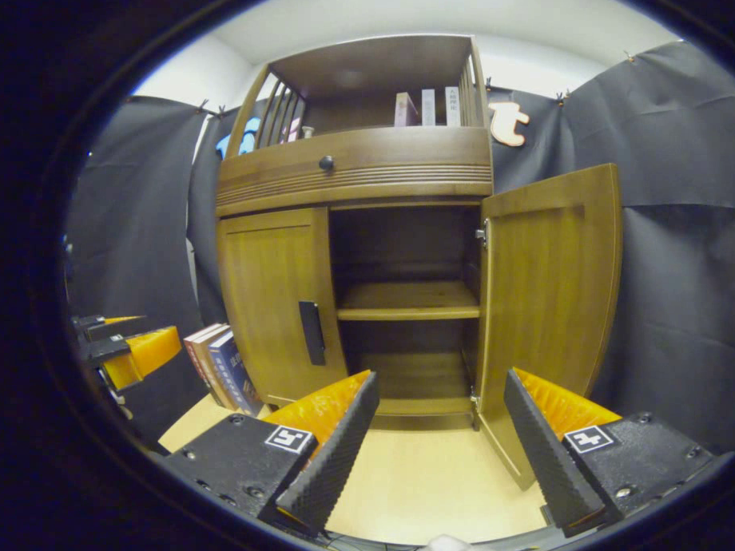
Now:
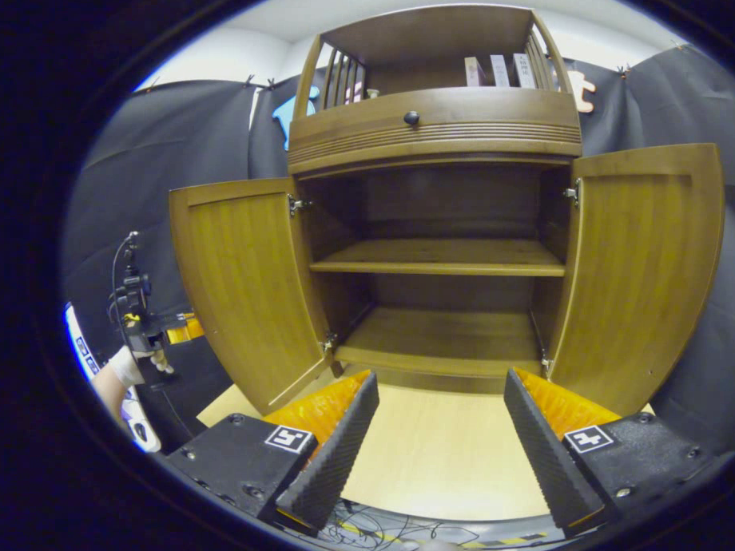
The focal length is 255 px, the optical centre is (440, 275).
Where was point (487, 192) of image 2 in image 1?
[410, 232]
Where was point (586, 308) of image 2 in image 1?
[501, 346]
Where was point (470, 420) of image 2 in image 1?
[412, 457]
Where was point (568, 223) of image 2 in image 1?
[480, 264]
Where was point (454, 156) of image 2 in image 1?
[364, 203]
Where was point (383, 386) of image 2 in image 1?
hidden
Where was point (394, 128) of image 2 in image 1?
[311, 173]
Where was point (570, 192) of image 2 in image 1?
[479, 233]
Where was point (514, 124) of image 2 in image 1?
[425, 166]
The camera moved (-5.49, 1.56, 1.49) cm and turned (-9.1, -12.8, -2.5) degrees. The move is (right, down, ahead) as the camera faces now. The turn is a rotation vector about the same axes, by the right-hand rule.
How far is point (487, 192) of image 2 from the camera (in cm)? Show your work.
In image 1: (410, 232)
Lens distortion: too large to triangulate
Depth ≈ 72.3 cm
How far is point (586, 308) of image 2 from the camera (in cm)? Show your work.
In image 1: (501, 346)
Lens distortion: too large to triangulate
Depth ≈ 36.8 cm
